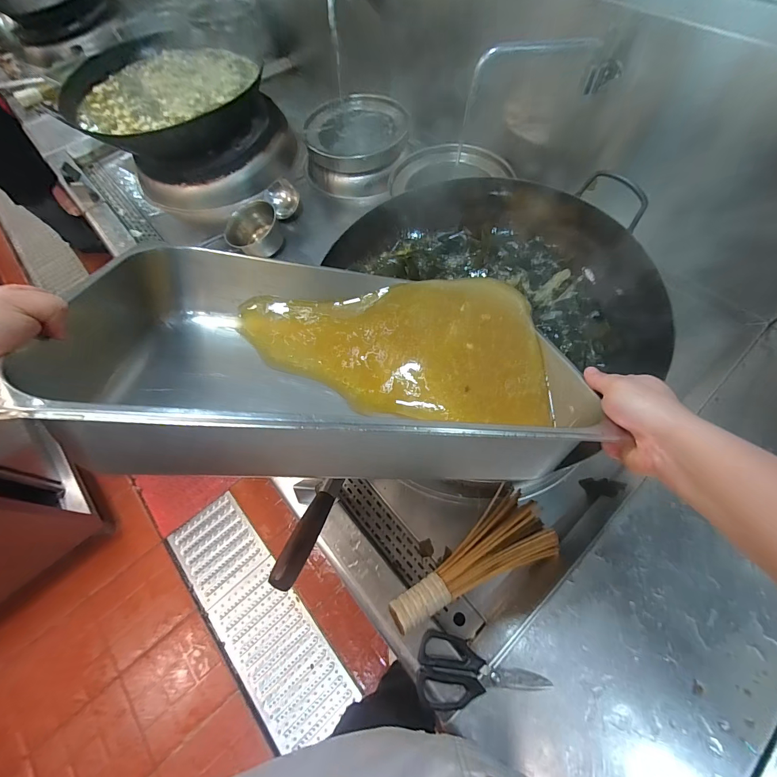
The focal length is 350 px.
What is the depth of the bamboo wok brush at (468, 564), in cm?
56.8
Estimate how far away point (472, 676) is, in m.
0.507
